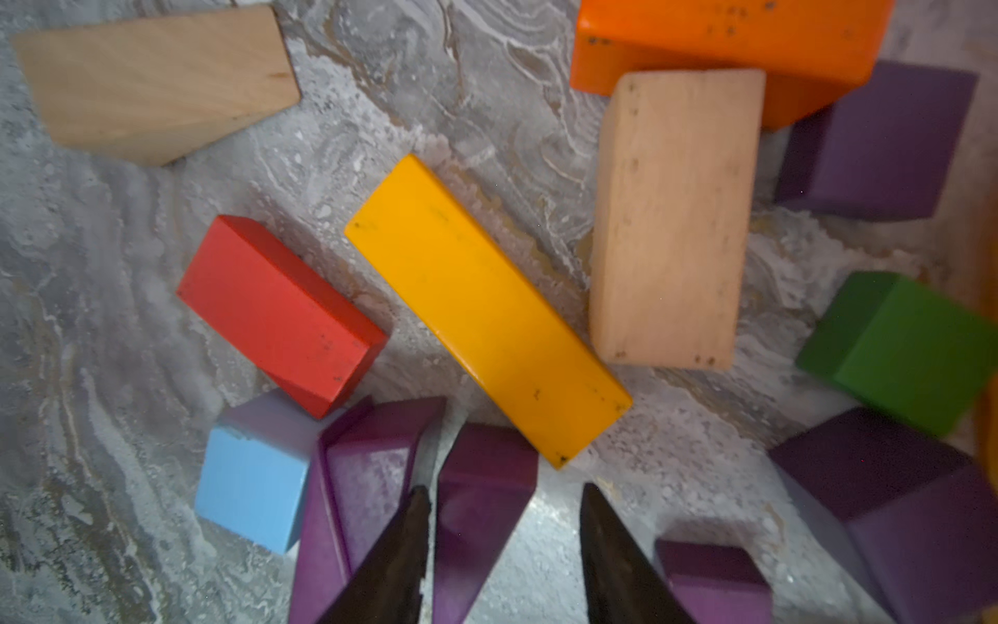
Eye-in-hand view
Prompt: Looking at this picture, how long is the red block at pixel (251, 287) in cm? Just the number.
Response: 6.2

